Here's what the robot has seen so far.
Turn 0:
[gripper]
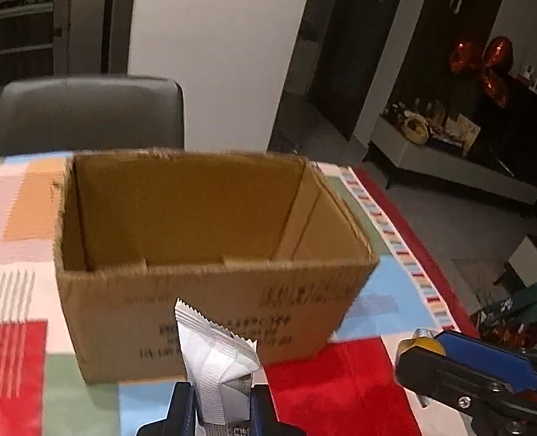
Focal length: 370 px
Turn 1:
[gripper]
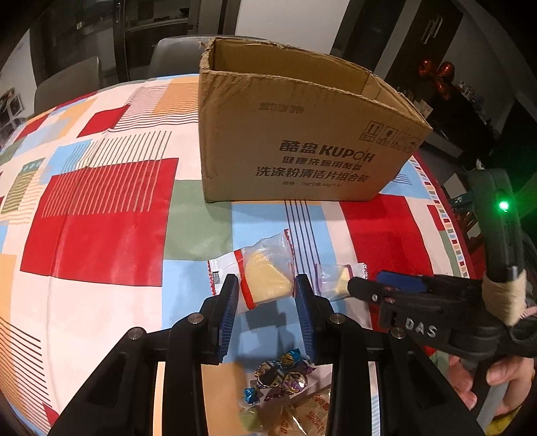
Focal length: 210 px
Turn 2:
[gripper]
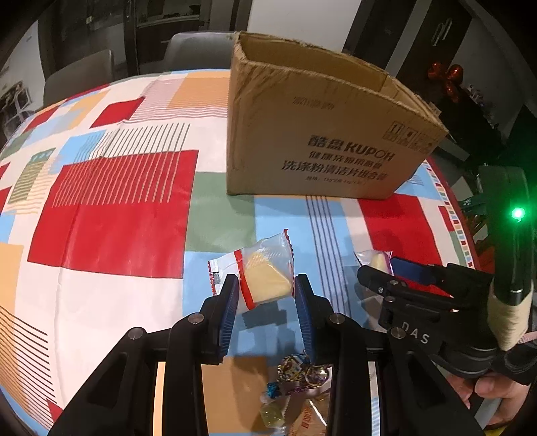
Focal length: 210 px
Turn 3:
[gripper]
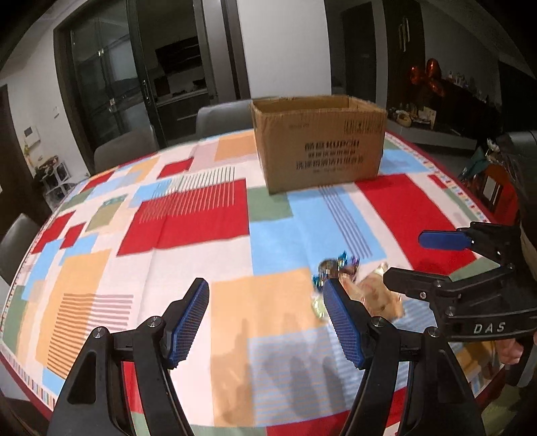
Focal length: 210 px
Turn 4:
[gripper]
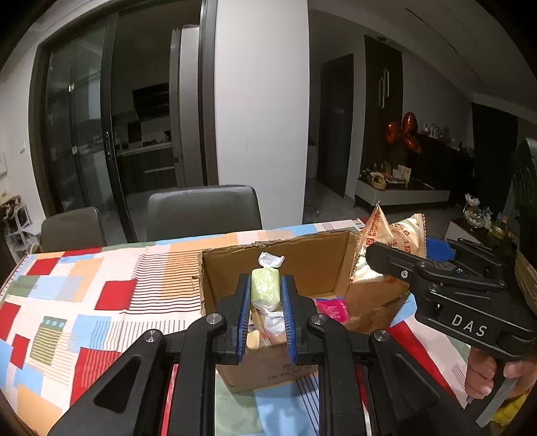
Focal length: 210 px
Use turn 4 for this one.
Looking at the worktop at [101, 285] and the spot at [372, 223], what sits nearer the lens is the spot at [372, 223].
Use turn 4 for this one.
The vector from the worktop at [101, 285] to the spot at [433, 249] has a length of 60.5 cm.
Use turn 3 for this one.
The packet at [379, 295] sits 18.2 cm from the camera.
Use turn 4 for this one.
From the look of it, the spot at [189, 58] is 93.5 cm from the camera.
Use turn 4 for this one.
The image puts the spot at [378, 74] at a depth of 164.7 cm.
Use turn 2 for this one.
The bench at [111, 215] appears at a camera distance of 18.8 cm.
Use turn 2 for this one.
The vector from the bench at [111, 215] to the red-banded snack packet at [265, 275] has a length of 19.6 cm.
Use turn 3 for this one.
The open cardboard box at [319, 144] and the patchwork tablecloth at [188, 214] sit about 26.1 cm from each other.
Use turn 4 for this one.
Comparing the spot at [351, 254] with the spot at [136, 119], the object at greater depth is the spot at [136, 119].
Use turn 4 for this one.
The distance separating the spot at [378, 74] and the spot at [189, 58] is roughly 208.1 cm.
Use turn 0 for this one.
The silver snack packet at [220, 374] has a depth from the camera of 10.0 cm.
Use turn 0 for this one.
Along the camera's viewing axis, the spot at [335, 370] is 35.9 cm out.
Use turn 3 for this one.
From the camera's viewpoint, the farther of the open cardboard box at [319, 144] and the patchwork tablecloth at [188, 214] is the patchwork tablecloth.
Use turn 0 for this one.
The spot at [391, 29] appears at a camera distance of 235.7 cm.
